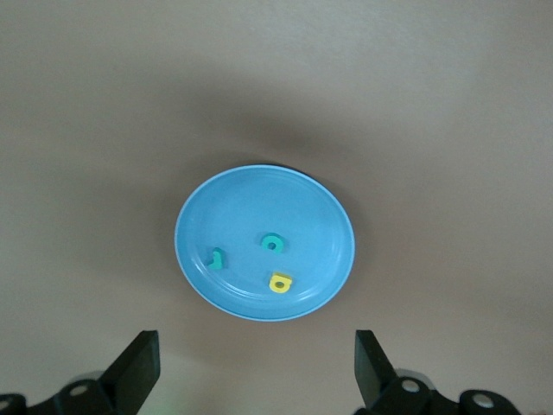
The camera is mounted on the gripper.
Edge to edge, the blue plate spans 197 millimetres.
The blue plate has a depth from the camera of 384 millimetres.
